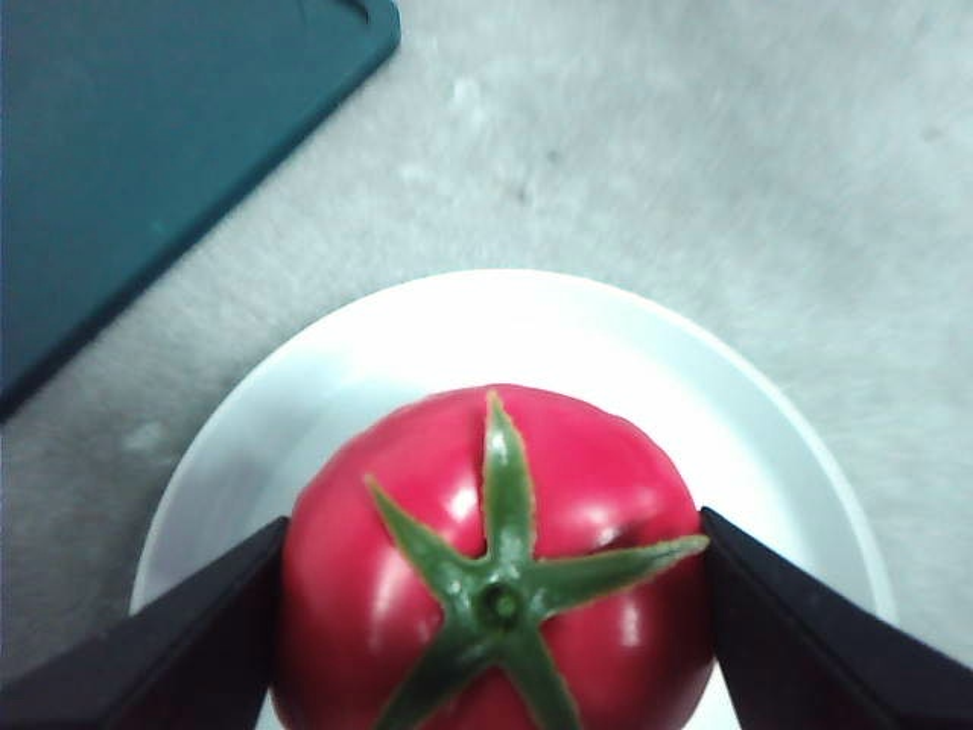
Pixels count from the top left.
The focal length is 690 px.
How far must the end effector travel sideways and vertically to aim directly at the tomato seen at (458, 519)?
Left: 0.7 cm; up: 1.0 cm.

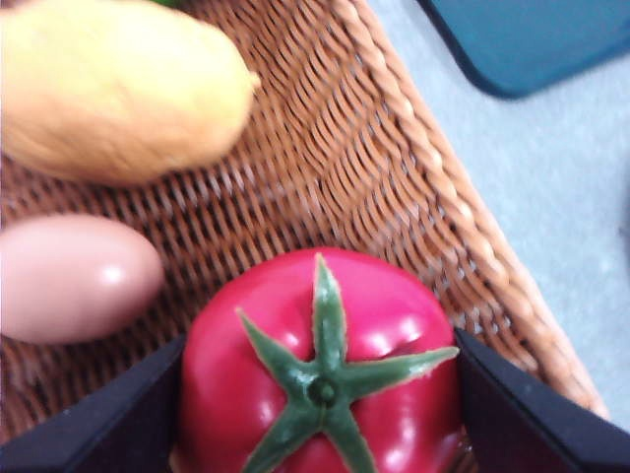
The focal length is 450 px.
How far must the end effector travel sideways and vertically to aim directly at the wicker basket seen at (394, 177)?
Right: 2.5 cm; up: 3.4 cm.

